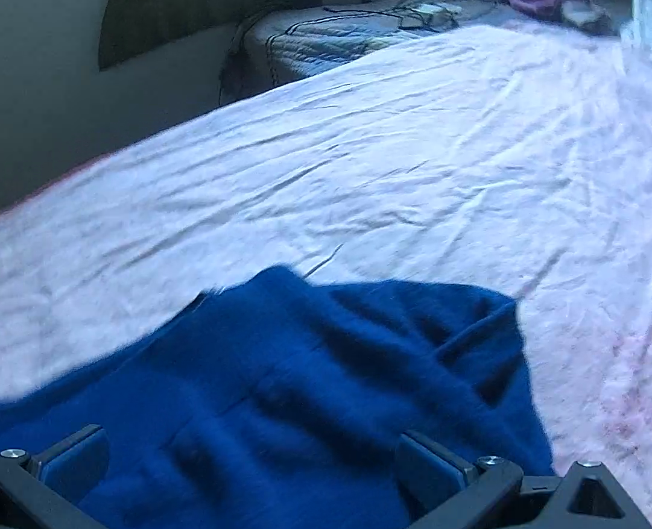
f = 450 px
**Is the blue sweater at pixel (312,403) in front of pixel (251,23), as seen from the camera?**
yes

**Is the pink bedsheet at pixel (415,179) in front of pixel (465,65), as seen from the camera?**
yes

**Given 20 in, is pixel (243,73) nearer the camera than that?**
no

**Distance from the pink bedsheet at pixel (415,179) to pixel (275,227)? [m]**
0.103 m

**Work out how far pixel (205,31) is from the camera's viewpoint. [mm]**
1104 mm

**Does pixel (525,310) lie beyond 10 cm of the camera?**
yes

